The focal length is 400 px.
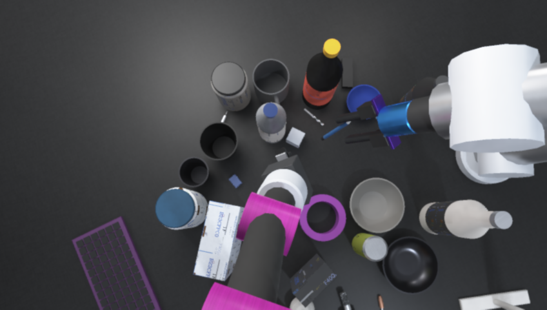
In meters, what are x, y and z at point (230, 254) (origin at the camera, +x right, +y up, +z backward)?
(-0.083, -0.192, -0.771)

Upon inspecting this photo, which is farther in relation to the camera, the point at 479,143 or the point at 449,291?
the point at 449,291

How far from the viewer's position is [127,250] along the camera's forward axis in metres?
0.957

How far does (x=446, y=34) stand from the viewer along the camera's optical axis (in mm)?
1043

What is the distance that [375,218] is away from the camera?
0.971 metres

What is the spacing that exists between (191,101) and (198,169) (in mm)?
178

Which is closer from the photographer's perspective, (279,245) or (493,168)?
(279,245)

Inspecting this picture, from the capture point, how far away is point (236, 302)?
1.041ft

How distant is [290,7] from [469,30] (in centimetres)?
47.5

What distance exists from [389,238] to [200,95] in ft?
1.952

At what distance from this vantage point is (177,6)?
3.497 feet

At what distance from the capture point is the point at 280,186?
1.935 ft

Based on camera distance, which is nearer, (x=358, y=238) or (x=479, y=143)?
(x=479, y=143)

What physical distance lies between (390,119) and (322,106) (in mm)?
369

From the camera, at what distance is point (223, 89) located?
34.91 inches

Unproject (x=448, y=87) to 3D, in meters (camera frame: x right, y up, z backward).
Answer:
(0.244, 0.094, -0.553)

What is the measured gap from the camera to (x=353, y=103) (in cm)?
101.5
